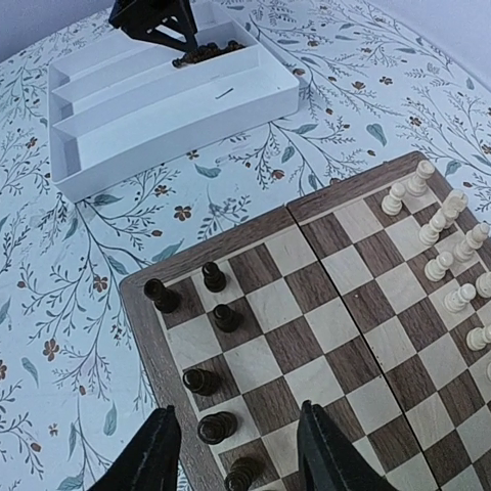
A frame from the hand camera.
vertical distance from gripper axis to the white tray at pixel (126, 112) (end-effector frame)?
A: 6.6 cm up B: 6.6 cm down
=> A
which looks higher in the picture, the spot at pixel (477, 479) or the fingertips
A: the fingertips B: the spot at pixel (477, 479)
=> A
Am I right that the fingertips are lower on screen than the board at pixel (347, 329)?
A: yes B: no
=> A
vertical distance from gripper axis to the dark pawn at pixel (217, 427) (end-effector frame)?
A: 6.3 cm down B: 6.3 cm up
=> A
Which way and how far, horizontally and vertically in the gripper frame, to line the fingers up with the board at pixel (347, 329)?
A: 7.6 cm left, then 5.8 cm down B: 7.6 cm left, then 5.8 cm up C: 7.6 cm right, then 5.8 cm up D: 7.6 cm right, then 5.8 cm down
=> D
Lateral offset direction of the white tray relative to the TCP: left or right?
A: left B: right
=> A
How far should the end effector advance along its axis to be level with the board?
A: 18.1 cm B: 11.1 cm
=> B
